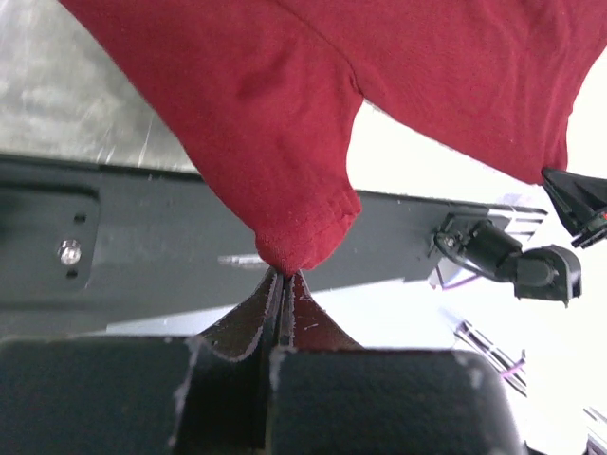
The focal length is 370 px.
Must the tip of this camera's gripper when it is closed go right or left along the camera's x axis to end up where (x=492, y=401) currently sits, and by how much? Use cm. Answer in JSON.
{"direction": "right", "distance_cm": 2.2}

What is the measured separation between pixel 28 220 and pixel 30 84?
0.233 ft

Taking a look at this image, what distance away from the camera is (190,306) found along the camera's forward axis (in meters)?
0.30

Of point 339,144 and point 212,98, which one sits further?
point 339,144

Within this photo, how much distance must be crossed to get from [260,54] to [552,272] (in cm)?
42.9

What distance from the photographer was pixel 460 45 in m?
0.32

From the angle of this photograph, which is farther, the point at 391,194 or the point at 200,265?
the point at 391,194

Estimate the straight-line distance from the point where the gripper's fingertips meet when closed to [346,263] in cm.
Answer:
26.5

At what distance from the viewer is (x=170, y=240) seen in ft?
0.85

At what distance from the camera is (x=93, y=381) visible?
31 millimetres

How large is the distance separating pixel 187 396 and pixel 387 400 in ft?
0.06

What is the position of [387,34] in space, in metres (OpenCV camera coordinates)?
(0.062, -0.142, 0.268)

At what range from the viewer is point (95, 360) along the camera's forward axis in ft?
0.11

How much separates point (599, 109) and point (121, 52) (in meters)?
0.69

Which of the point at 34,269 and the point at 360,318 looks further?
the point at 360,318

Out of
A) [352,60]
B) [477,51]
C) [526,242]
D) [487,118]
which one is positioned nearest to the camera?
[352,60]

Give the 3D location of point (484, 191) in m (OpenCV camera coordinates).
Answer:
(0.253, -0.053, 0.512)

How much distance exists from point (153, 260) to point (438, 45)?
28.0cm

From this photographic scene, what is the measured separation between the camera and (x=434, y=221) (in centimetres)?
47.3

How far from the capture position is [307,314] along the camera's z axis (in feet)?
0.31

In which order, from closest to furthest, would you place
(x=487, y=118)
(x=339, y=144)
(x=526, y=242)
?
(x=339, y=144), (x=487, y=118), (x=526, y=242)

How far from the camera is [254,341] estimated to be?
7.4 centimetres

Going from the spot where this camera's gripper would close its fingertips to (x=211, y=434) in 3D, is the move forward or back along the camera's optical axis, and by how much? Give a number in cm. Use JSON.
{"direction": "back", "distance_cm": 10.3}

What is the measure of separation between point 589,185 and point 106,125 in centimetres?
49.6

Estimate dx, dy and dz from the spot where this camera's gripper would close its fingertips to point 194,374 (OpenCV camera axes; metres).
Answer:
(-0.005, -0.003, -0.111)

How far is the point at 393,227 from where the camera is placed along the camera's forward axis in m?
0.42

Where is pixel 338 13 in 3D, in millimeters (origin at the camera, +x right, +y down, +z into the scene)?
(23, -139, 236)
